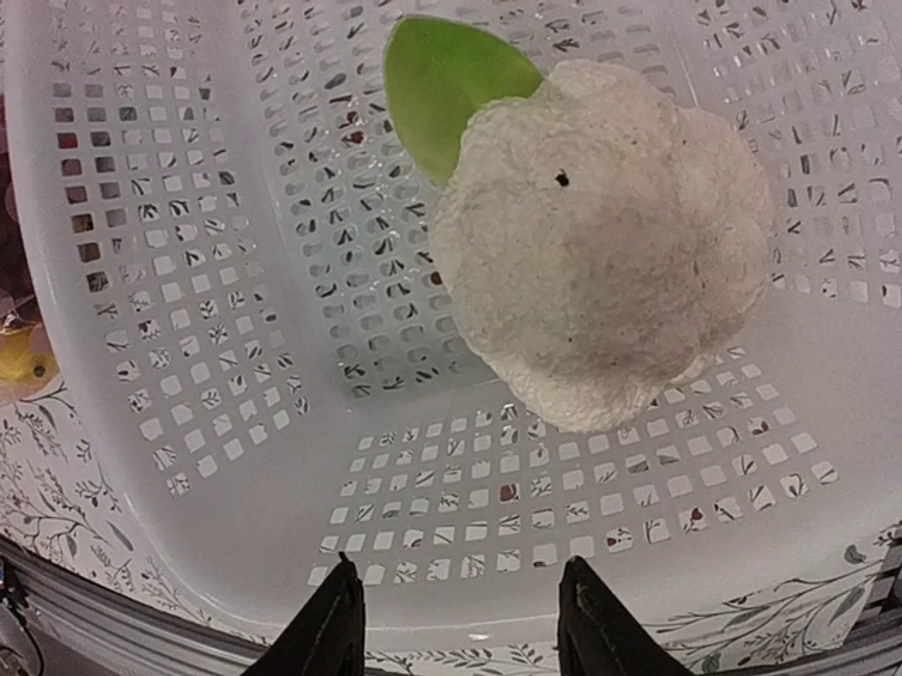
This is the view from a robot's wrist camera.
(1) Is the white perforated plastic basket at 286,402 farther from or closer to the camera than the cauliflower? State which.
Solution: Farther
(2) To get the cauliflower over to the white perforated plastic basket at 286,402, would it have to go right or left in the image?
Solution: Left
(3) Quick question: up or down in the image to get the gripper away from the cauliflower?
Solution: Down
